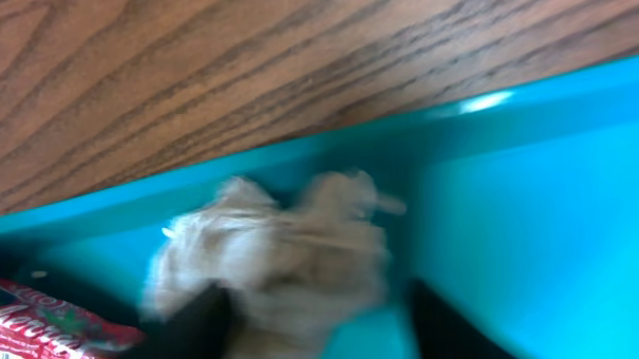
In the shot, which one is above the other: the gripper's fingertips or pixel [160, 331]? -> The gripper's fingertips appear above pixel [160, 331] in the shot.
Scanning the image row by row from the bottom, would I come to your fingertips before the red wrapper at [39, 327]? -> No.
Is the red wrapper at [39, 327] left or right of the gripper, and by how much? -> Looks like 8 cm left.
